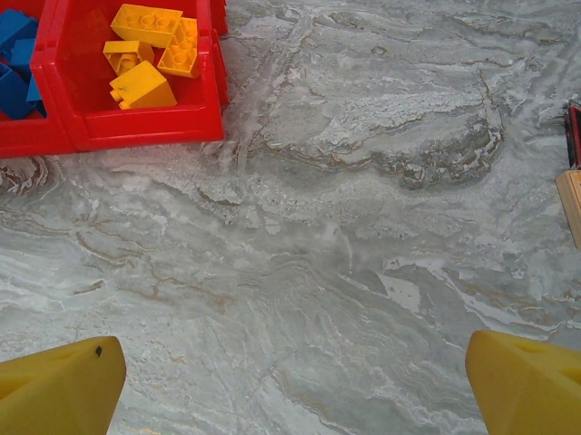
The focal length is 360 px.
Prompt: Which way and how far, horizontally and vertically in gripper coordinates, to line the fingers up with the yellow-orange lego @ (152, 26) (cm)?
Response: The in-plane displacement from the gripper axis to the yellow-orange lego @ (152, 26) amounts to 13 centimeters to the left and 9 centimeters up.

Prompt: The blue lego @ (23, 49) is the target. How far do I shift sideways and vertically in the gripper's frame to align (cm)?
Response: The alignment correction needed for the blue lego @ (23, 49) in the gripper's own frame is 24 centimeters to the left and 7 centimeters up.

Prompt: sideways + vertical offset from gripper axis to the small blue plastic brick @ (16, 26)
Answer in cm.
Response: Move 26 centimeters to the left and 9 centimeters up.

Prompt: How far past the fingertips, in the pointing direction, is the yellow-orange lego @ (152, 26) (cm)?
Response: Looks like 31 centimeters.

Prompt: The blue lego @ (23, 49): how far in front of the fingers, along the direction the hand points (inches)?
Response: Estimated 11 inches.

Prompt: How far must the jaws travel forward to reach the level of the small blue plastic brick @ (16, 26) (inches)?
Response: Close to 12 inches.

